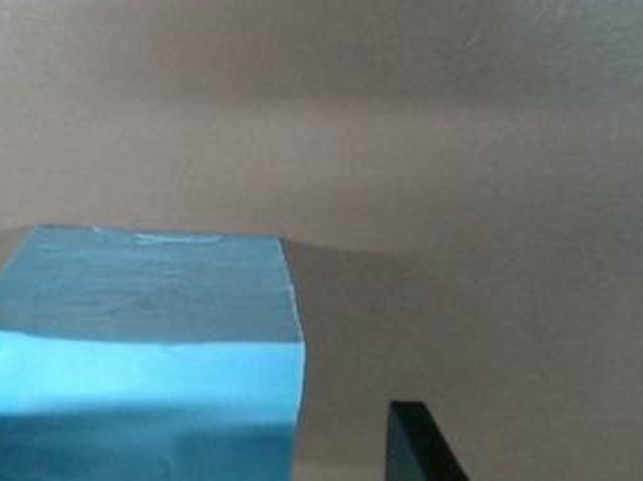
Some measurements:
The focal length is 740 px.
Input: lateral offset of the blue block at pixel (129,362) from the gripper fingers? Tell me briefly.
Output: 0.2 inches left to line up with the blue block at pixel (129,362).
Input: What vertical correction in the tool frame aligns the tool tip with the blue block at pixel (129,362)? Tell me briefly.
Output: Target offset 1.3 inches up.
